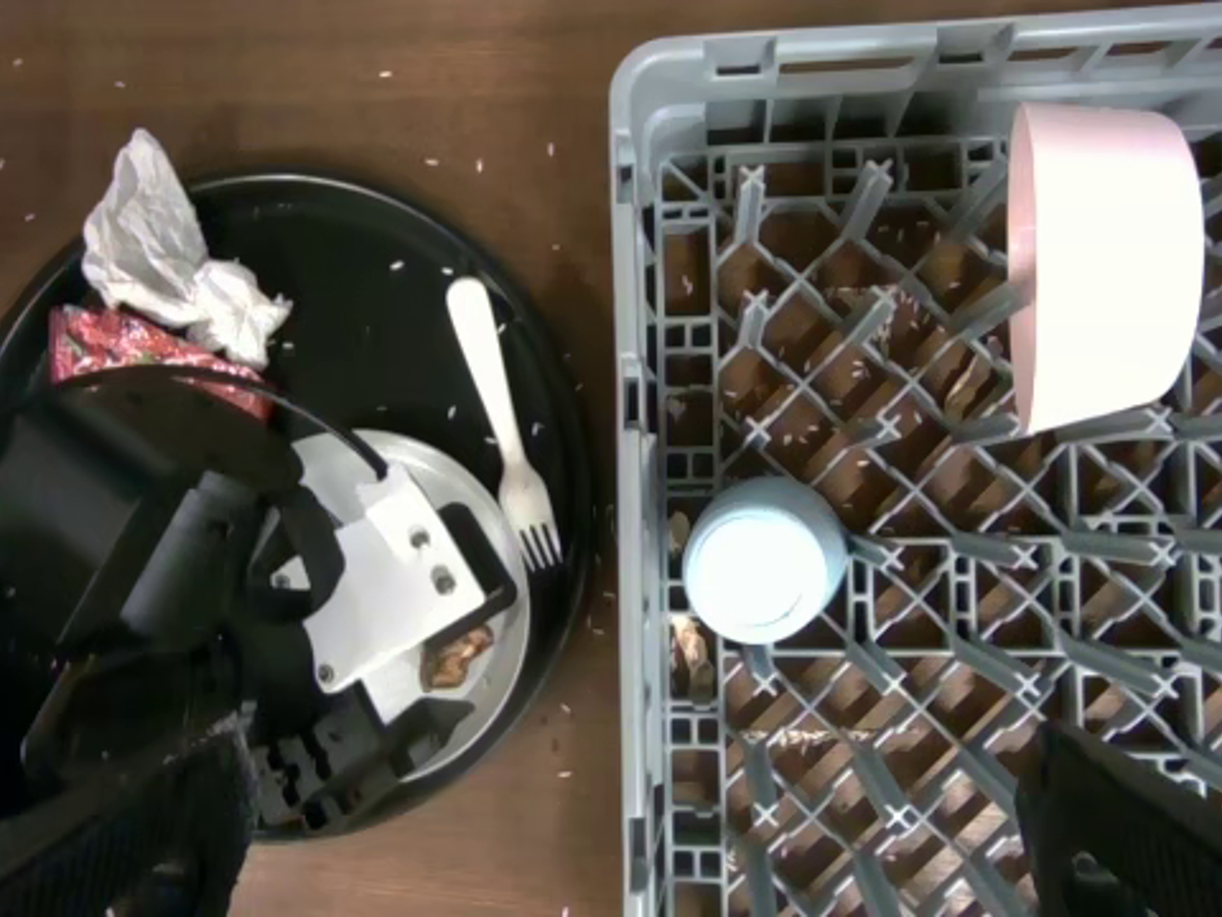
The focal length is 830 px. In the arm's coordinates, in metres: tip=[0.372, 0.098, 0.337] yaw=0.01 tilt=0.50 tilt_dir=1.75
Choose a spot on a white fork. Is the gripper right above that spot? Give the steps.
White fork: pixel (525, 505)
Going straight down, the gripper lands at: (683, 580)
Error right in the picture: about -0.084 m
Error up in the picture: about 0.030 m
Picture right, in the arm's axes = (cos(yaw), sin(yaw)) = (cos(0.01), sin(0.01)) = (1.000, 0.010)
Picture up, in the arm's axes = (-sin(yaw), cos(yaw)) = (-0.010, 1.000)
Move = error right * picture right + error up * picture up = -0.084 * (1.000, 0.010) + 0.030 * (-0.010, 1.000) = (-0.084, 0.029) m
Goal = tip + move = (0.372, 0.098) + (-0.084, 0.029) = (0.288, 0.127) m
Distance to move = sqrt((-0.084)^2 + 0.029^2) = 0.089 m
Lined up (within 0.02 m)? 0.089 >= 0.02, so no
